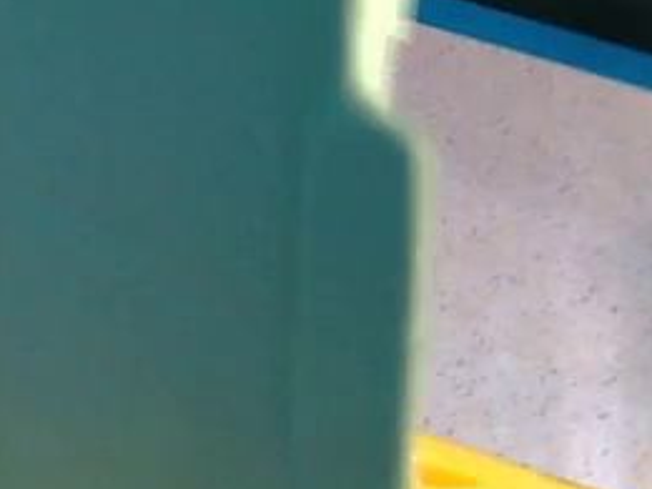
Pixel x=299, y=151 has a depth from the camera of 5.1 cm.
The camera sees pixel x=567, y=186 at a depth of 64.9 cm.
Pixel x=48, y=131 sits 6.1 cm from the camera.
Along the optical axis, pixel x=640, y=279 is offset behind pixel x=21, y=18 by 54.4 cm.
